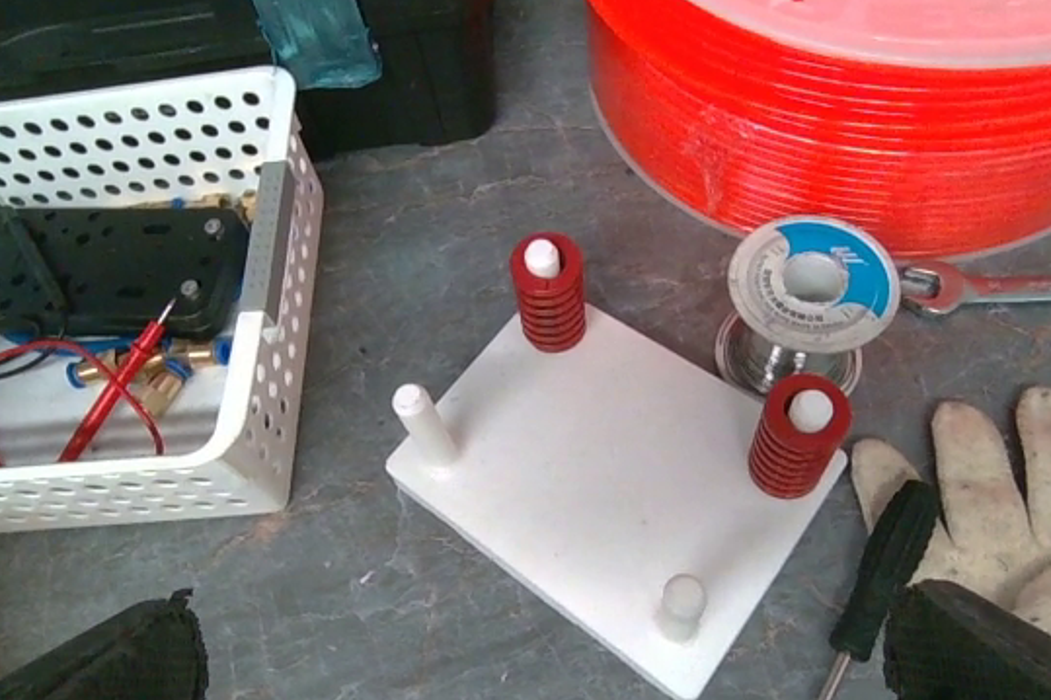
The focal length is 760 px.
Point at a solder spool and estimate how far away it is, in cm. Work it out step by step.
Location: (814, 283)
Opposite edges: (730, 296), (887, 322)
Apparent size = √((887 − 730)² + (322 − 296)²) = 159 px
Physical size ≈ 5.9 cm
Distance from the camera = focal length × physical size / apparent size = 760 × 5.9 / 159 = 28.2 cm
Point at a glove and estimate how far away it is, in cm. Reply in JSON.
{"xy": [1048, 558], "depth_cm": 28.7}
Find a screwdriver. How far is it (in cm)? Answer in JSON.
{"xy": [895, 548], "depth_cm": 28.4}
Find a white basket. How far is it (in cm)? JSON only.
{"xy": [219, 133], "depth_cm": 38.2}
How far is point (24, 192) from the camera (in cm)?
41.5
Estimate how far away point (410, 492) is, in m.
0.334
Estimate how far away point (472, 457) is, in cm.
32.9
